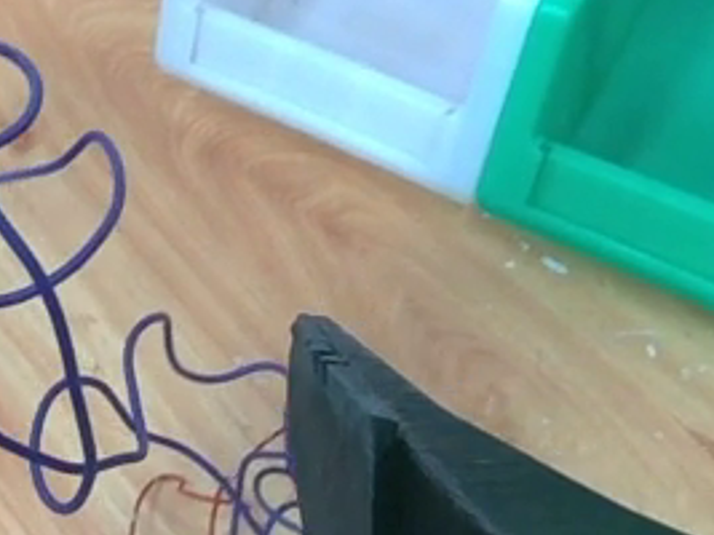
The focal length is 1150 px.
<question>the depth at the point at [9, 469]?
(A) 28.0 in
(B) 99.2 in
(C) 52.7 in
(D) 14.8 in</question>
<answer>(D) 14.8 in</answer>
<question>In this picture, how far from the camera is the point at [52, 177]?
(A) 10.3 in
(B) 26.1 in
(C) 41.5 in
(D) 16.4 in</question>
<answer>(D) 16.4 in</answer>
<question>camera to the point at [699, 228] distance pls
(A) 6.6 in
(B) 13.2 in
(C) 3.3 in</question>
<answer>(B) 13.2 in</answer>
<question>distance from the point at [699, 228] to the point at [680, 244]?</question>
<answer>0.3 in</answer>
